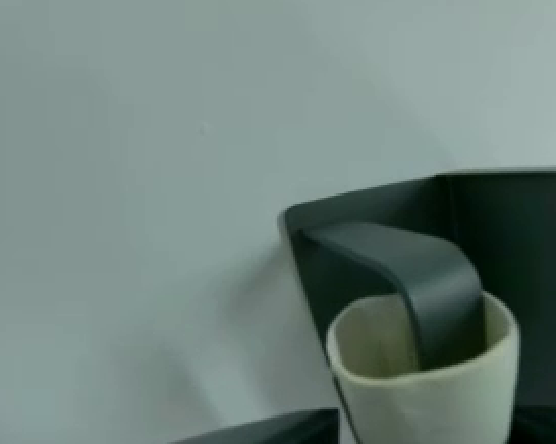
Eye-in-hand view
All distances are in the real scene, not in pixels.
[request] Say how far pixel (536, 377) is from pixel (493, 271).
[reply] 55 mm
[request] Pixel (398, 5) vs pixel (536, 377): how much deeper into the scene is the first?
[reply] 39 mm
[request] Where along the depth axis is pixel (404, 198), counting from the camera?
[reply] 135 mm
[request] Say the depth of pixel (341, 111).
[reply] 131 mm
